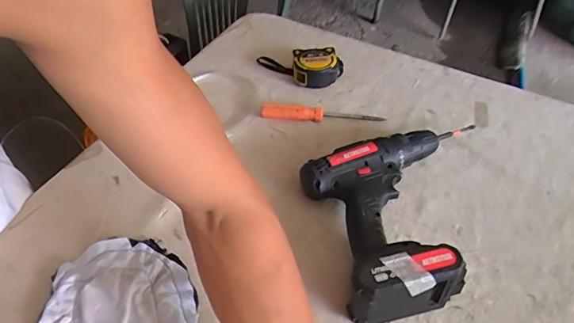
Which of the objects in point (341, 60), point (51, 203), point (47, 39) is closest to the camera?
point (47, 39)

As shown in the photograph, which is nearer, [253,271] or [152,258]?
[253,271]

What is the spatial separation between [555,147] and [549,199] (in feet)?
0.310

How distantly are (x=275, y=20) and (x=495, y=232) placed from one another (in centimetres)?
51.4

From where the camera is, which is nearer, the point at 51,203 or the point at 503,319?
the point at 503,319

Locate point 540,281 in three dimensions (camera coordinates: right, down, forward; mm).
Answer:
(269, 128, 471)

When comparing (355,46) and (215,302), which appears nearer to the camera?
(215,302)

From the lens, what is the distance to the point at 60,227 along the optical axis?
1.654 feet

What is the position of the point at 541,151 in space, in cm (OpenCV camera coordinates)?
(34.1, -1.3, 59.3)

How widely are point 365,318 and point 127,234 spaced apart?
0.273m

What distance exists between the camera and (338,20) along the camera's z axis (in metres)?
2.276

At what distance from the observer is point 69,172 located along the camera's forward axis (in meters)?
0.566

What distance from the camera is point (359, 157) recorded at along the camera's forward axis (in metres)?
0.528

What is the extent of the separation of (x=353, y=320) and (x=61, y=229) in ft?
1.108

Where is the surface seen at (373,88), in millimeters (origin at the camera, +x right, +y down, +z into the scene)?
(134, -114, 692)

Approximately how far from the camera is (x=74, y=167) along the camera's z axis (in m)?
0.571

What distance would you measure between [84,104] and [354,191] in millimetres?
327

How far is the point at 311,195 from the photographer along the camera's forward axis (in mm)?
529

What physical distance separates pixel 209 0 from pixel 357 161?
31.37 inches

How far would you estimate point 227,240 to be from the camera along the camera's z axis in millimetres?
314

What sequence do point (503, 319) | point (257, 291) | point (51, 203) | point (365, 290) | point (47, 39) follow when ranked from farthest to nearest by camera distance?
point (51, 203) → point (503, 319) → point (365, 290) → point (257, 291) → point (47, 39)

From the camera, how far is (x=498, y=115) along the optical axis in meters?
0.645

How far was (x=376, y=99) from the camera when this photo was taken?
2.229 ft
